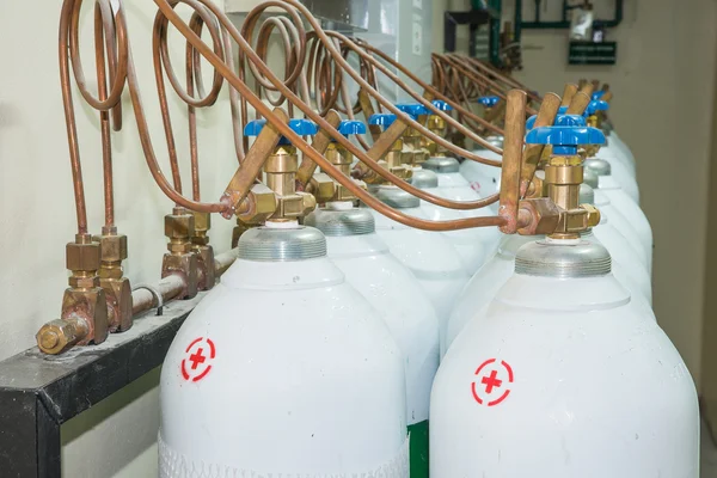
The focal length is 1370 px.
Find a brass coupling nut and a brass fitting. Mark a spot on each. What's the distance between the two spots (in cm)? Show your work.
Brass coupling nut: at (61, 335), depth ≈ 111.9 cm
Brass fitting: at (79, 302), depth ≈ 116.4 cm
Offset across the image ≈ 2.5 cm
Depth offset = 116.4 - 111.9 = 4.5 cm
Total distance = √(offset across the image² + depth offset²) = √(2.5² + 4.5²) = 5.1 cm
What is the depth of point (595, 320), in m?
1.045
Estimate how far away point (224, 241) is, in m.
1.716
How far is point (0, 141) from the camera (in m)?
1.134
